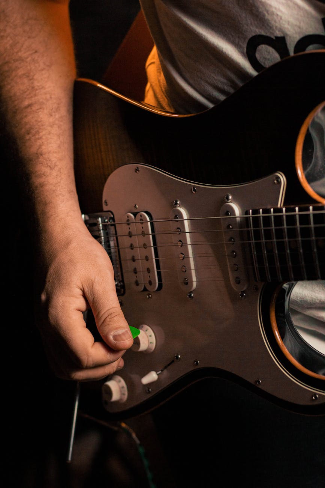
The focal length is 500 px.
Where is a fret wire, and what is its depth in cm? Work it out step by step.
Position in the image: (300, 244)
Endpoints: (295, 207), (304, 279)
Size in the image = sqrt((304 - 295)^2 + (279 - 207)^2) = 73 px
True size ≈ 5.1 cm
Depth = focal length * true size / size in the image = 500 * 5.1 / 73 = 34.9 cm
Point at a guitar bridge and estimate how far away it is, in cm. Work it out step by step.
Position in the image: (107, 242)
Endpoints: (97, 214), (124, 292)
Size in the image = sqrt((124 - 97)^2 + (292 - 214)^2) = 83 px
True size ≈ 8.0 cm
Depth = focal length * true size / size in the image = 500 * 8.0 / 83 = 48.2 cm
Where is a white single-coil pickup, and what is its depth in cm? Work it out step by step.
Position in the image: (234, 246)
Endpoints: (228, 203), (240, 290)
Size in the image = sqrt((240 - 228)^2 + (290 - 203)^2) = 88 px
True size ≈ 6.9 cm
Depth = focal length * true size / size in the image = 500 * 6.9 / 88 = 39.2 cm
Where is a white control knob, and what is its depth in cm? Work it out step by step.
Position in the image: (144, 340)
Endpoints: (141, 351), (148, 325)
Size in the image = sqrt((148 - 141)^2 + (351 - 325)^2) = 27 px
True size ≈ 2.5 cm
Depth = focal length * true size / size in the image = 500 * 2.5 / 27 = 46.3 cm
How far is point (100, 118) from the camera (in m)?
0.470
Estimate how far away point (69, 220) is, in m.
0.442
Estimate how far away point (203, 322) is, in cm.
43.1
